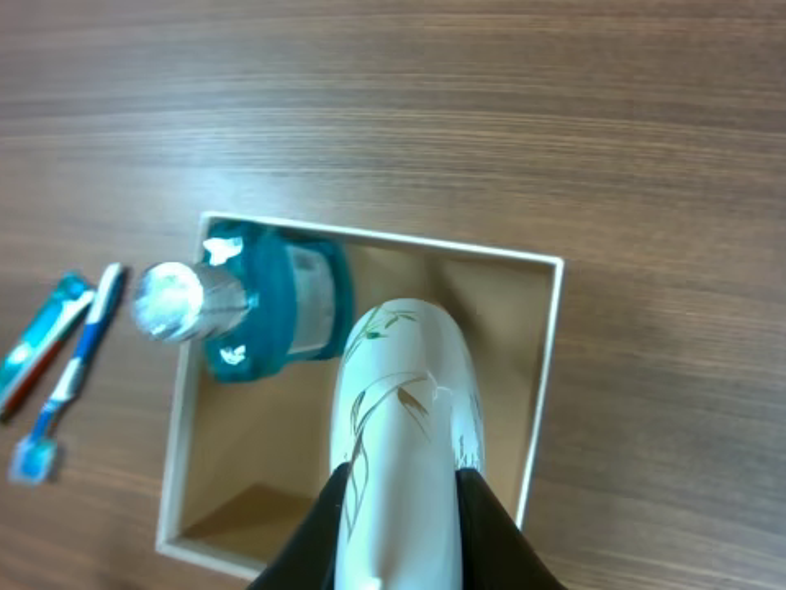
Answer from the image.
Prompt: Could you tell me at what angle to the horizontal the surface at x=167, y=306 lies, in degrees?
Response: 8

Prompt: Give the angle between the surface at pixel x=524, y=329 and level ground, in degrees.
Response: 1

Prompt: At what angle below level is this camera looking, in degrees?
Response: 76

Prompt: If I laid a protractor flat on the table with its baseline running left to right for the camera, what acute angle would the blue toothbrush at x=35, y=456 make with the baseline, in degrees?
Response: 58

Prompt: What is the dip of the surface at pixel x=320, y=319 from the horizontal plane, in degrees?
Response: 90

